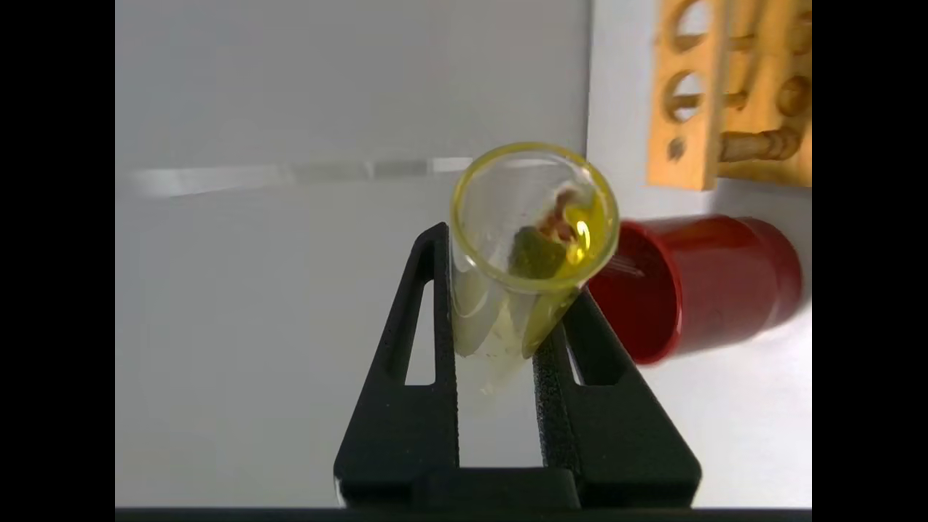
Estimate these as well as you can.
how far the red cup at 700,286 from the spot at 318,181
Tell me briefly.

I'd say 28.6 cm.

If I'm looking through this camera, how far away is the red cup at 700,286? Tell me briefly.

About 23.4 cm from the camera.

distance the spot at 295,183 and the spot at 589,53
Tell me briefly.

Straight line: 27.9 cm.

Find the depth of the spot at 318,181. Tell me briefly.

Approximately 37.8 cm.

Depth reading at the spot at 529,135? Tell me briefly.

Around 42.3 cm.

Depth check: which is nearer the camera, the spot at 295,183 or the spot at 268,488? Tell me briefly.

The spot at 295,183 is closest.

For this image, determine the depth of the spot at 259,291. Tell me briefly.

38.8 cm from the camera.

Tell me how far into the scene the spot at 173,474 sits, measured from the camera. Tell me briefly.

It's roughly 40.6 cm from the lens.

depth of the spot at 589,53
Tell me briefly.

41.9 cm from the camera.

